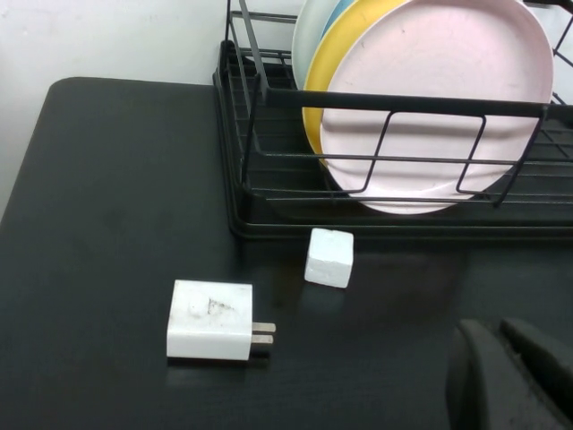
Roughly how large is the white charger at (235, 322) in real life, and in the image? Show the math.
Actual span: about 6.9 cm
Opposite edges: (169, 318), (274, 325)
Apparent span = sqrt((274 - 169)^2 + (325 - 318)^2) = 105 px
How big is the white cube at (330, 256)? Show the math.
Actual span: about 4.5 cm
Opposite edges: (325, 284), (335, 230)
Apparent span = sqrt((335 - 325)^2 + (284 - 230)^2) = 55 px
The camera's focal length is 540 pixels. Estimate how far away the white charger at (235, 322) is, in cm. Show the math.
Distance from the camera = focal length * actual span / apparent span = 540 * 6.9 / 105 = 35.5 cm
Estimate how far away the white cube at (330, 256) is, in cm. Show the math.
Distance from the camera = focal length * actual span / apparent span = 540 * 4.5 / 55 = 44.2 cm
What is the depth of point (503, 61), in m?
0.459
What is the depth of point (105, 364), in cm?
34.3
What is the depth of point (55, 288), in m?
0.385
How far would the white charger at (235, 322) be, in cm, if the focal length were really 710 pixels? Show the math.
Distance from the camera = focal length * actual span / apparent span = 710 * 6.9 / 105 = 46.7 cm
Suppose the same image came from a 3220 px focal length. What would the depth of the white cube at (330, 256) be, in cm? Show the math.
Distance from the camera = focal length * actual span / apparent span = 3220 * 4.5 / 55 = 263.5 cm
